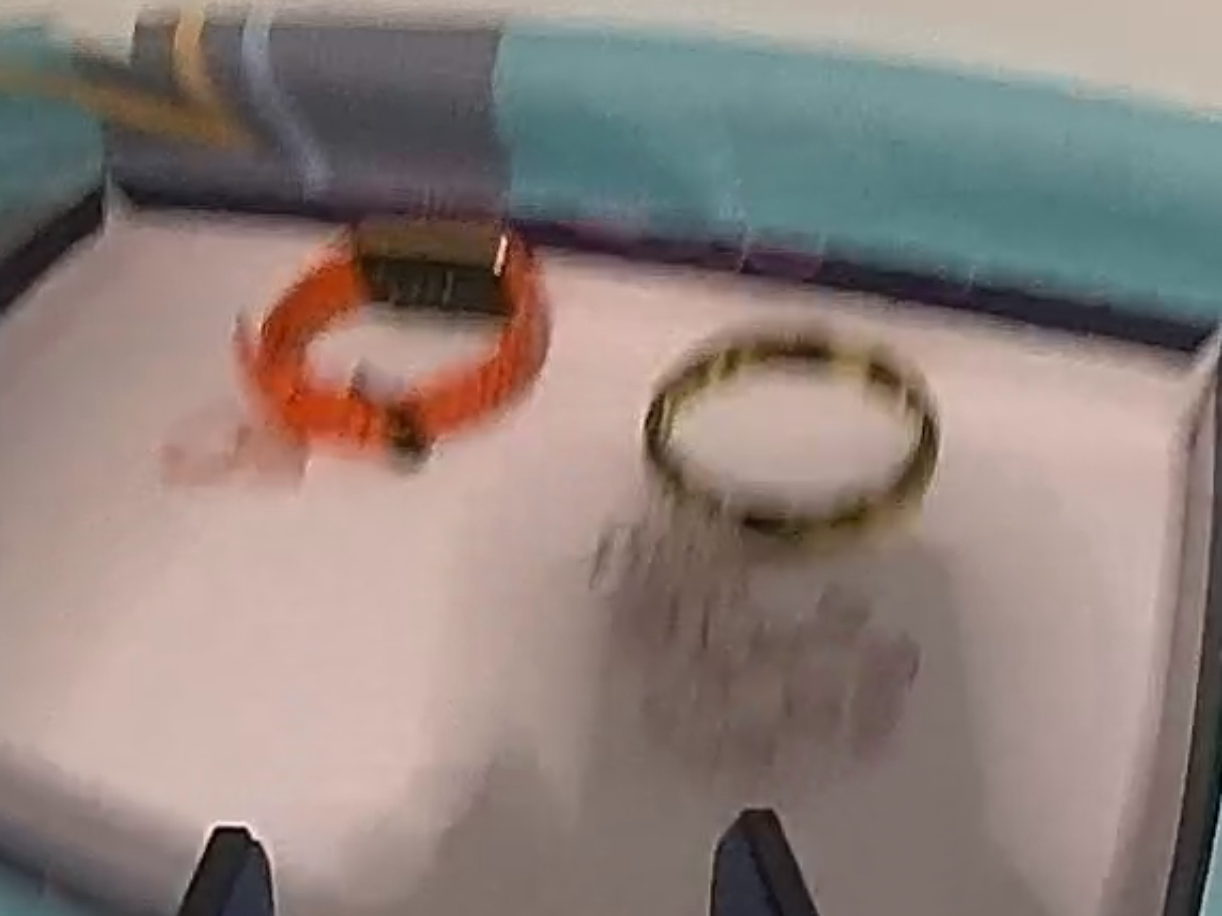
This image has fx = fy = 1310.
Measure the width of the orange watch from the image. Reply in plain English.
The physical width of the orange watch comes out to 7.1 cm.

